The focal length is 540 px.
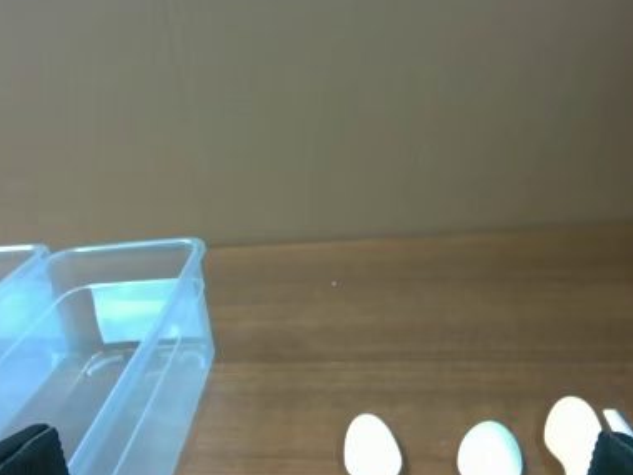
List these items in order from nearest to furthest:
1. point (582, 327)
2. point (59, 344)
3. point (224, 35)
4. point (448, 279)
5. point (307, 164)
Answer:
point (582, 327)
point (59, 344)
point (448, 279)
point (224, 35)
point (307, 164)

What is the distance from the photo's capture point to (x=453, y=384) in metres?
0.381

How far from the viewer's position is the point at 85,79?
0.590 metres

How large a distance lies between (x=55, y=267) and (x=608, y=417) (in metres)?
0.412

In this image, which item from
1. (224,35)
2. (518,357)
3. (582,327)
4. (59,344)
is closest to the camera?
(518,357)

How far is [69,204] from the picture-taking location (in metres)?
0.659

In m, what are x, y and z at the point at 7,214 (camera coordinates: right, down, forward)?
(-0.383, -0.029, 0.675)

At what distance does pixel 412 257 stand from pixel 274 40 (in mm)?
263

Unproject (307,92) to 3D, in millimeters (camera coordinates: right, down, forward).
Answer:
(-9, -151, 571)

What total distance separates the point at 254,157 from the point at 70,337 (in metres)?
0.269

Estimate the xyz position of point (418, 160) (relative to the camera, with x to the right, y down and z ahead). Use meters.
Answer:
(0.112, -0.083, 0.590)

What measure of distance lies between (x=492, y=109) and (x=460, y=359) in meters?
0.281

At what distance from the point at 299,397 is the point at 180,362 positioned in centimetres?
8.9

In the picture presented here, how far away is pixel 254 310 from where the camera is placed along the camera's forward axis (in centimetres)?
50.7

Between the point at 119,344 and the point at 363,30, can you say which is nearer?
the point at 119,344

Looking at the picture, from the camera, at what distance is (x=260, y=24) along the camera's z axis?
547 millimetres

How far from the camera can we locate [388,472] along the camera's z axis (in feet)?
0.998

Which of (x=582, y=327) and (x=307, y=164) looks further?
(x=307, y=164)

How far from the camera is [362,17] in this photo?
0.534 meters

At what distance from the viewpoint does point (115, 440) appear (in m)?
0.257

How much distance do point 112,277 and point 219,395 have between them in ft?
0.435

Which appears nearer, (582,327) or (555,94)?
(582,327)

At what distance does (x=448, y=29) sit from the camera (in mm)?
530
